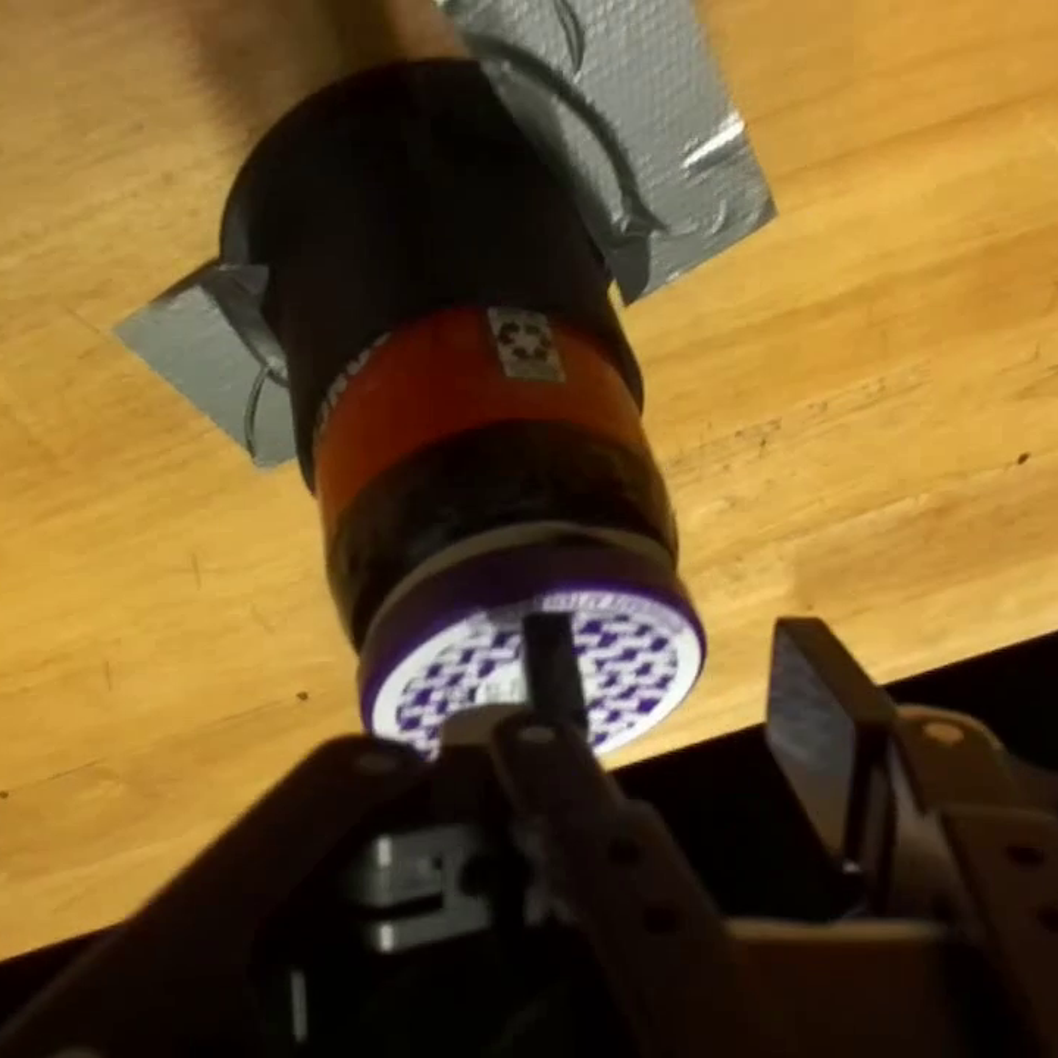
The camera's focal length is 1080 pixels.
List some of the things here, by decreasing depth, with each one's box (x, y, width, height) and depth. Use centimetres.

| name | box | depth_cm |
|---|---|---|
| silver duct tape | [115, 263, 180, 204] | 29.0 |
| silver duct tape | [438, 0, 338, 303] | 26.2 |
| black cylindrical holder | [222, 60, 482, 691] | 20.4 |

